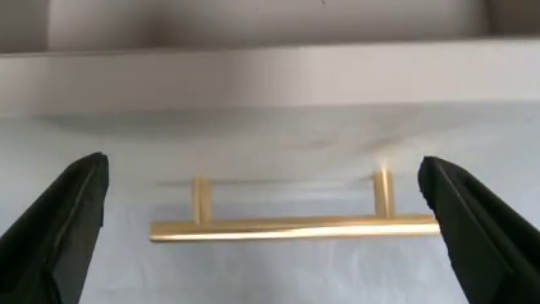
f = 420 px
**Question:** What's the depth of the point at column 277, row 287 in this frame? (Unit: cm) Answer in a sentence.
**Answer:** The z-distance from the camera to the point at column 277, row 287 is 63.6 cm.

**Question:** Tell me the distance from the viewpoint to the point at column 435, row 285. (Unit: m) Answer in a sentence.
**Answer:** Measured from the camera, the point at column 435, row 285 is 0.653 m away.

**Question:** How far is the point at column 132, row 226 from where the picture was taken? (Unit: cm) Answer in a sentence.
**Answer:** From the viewpoint of this photo, the point at column 132, row 226 is 65.1 cm away.

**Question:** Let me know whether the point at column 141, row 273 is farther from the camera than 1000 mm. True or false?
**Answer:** False.

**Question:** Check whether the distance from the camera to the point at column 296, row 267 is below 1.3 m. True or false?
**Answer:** True.

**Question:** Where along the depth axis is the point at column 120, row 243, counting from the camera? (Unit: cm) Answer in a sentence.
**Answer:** The distance from the camera to the point at column 120, row 243 is 65.0 cm.

